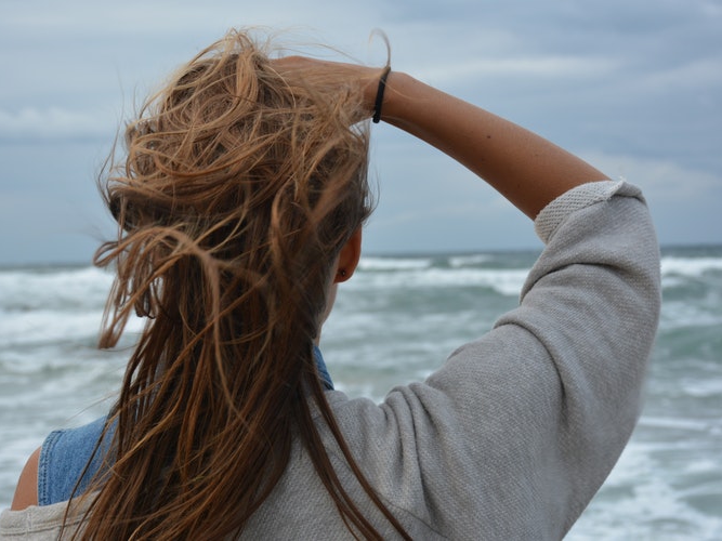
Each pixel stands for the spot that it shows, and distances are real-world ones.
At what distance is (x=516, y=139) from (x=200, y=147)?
1.37 feet

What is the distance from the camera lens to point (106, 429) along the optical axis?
921mm

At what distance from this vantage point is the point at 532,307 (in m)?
0.90

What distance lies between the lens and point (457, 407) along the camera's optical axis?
0.83 m

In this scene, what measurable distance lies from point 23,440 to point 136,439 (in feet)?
18.6

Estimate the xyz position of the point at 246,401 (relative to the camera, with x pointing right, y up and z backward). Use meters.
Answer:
(-0.11, -0.13, -0.82)

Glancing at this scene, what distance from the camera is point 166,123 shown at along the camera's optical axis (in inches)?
35.8

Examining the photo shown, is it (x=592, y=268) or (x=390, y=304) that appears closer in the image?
(x=592, y=268)

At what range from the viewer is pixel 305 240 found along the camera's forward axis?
2.65ft

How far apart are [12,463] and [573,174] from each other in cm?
523

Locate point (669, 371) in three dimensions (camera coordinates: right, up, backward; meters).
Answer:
(3.30, -1.08, -8.92)

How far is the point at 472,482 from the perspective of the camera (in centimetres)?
81

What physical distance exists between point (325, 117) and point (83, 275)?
1321 inches

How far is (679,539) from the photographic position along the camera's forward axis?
430cm

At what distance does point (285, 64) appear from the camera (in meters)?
0.99

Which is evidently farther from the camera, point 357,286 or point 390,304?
point 357,286

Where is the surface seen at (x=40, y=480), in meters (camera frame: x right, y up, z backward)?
(-0.36, -0.23, -0.93)

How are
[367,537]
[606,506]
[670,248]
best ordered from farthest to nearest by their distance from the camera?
[670,248] → [606,506] → [367,537]

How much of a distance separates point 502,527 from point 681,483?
4.75 m

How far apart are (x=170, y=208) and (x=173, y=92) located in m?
0.18

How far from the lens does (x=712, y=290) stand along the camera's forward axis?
17739 mm

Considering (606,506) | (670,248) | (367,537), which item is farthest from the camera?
(670,248)

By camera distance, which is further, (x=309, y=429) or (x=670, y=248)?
(x=670, y=248)
